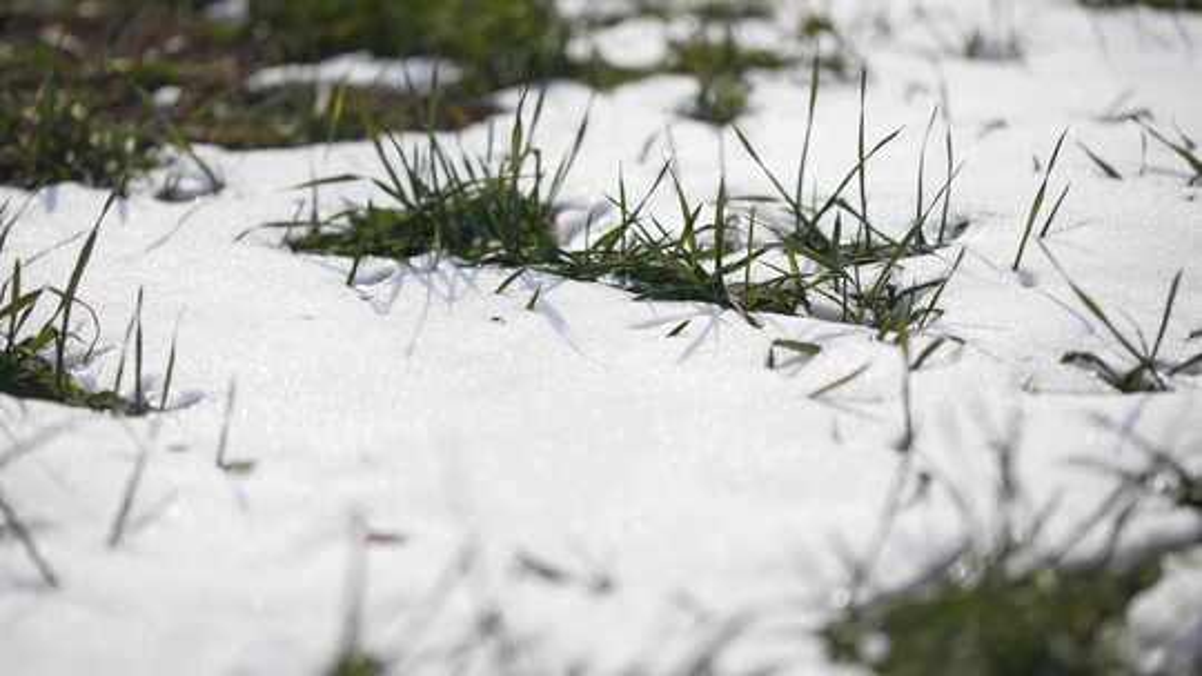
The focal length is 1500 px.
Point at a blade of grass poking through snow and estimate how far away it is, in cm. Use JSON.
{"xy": [72, 294], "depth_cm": 68.2}
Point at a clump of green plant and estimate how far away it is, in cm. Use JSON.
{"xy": [637, 239], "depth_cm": 76.5}
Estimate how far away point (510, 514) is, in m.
0.60
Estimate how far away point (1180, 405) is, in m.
0.64
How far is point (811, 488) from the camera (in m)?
0.61
